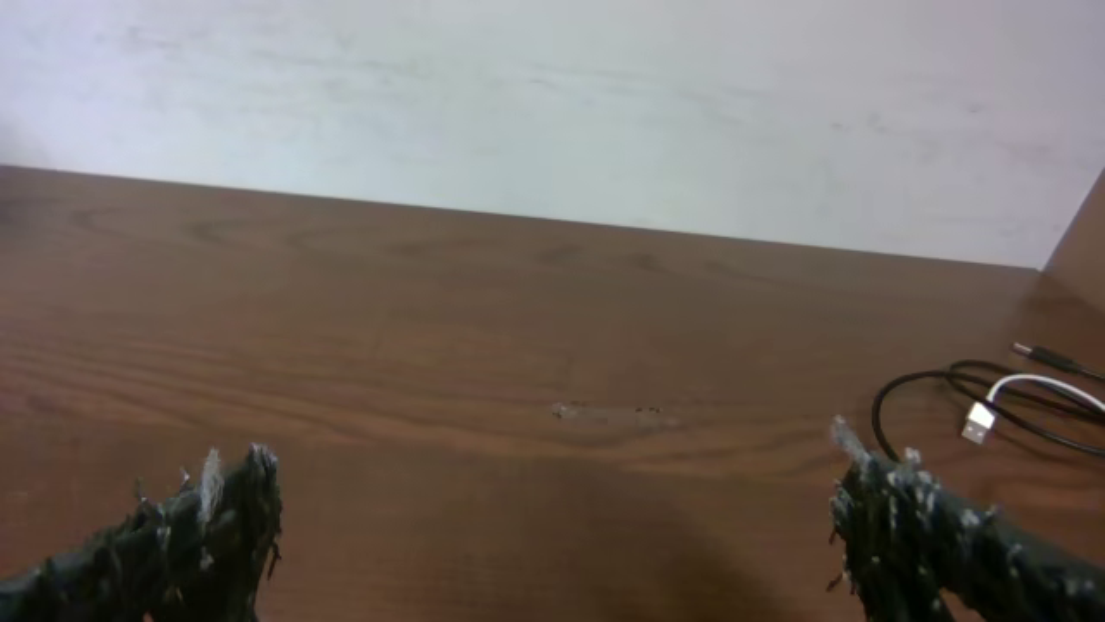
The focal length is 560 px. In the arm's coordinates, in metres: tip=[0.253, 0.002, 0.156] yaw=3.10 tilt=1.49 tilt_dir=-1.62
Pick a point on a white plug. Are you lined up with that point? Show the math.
White plug: at (978, 420)
Spot straight below the gripper: below the image
Gap right in the image: about 0.301 m
Gap up in the image: about 0.228 m
Image right, in the arm's axes = (cos(yaw), sin(yaw)) = (cos(3.10), sin(3.10)) = (-0.999, 0.042)
Image up, in the arm's axes = (-sin(yaw), cos(yaw)) = (-0.042, -0.999)
Move = gap right * image right + gap up * image up = 0.301 * (-0.999, 0.042) + 0.228 * (-0.042, -0.999) = (-0.310, -0.215) m
Goal = tip + move = (0.253, 0.002) + (-0.310, -0.215) = (-0.057, -0.213) m
Length of the move = sqrt((-0.310)^2 + (-0.215)^2) = 0.377 m
Lined up (within 0.02 m)? 0.377 >= 0.02, so no
